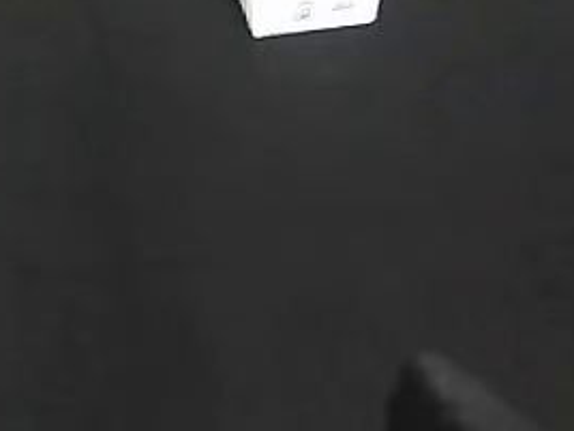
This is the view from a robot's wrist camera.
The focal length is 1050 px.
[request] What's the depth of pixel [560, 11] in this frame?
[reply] 39.1 cm.
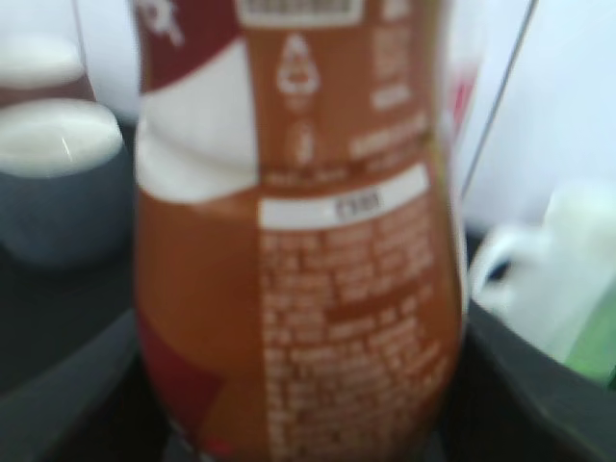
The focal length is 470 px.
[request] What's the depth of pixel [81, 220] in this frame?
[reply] 30.9 cm.
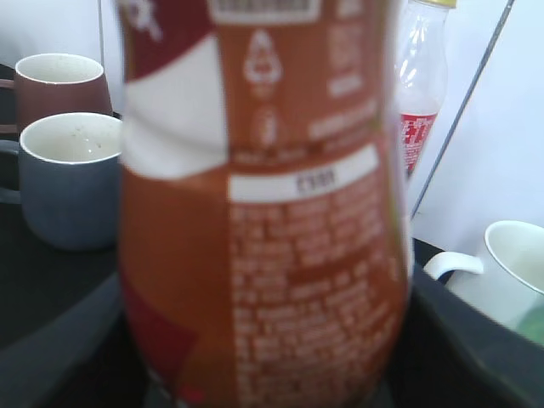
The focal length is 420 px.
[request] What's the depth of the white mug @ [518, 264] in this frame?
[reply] 31.9 cm.
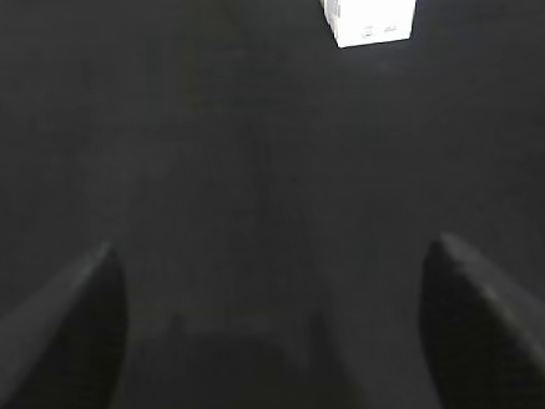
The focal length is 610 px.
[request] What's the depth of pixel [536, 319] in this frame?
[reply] 8.2 cm.
